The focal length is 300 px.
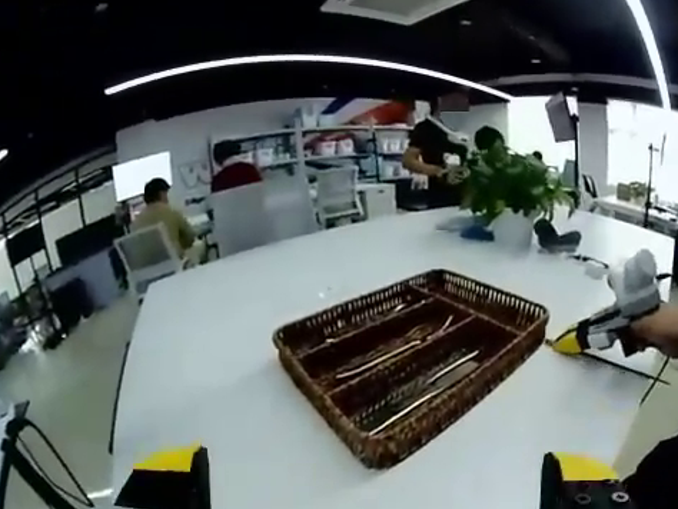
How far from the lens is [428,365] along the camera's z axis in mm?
365

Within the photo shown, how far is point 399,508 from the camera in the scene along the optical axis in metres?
0.19

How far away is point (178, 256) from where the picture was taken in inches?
72.19

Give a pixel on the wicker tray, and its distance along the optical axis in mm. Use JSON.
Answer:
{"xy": [333, 372], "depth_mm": 379}

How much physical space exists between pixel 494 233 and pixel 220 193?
106.6 centimetres

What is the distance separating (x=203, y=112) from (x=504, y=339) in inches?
193.33

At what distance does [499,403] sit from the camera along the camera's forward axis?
28.9 cm

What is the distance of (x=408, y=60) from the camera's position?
12.577 feet

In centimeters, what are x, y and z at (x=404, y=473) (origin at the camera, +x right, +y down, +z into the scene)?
(5.8, 20.8, 22.9)

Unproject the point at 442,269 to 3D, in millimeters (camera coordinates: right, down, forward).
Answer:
(202, 27, 567)

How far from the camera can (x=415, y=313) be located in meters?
0.46

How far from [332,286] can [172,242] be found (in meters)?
1.62

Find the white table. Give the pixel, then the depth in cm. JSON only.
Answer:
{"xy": [233, 366], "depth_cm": 44.0}

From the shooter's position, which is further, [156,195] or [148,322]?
[156,195]

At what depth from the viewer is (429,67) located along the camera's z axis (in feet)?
13.10

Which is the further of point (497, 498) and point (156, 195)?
point (156, 195)

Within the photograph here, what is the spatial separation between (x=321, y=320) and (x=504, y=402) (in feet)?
0.96

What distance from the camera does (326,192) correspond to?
3048 millimetres
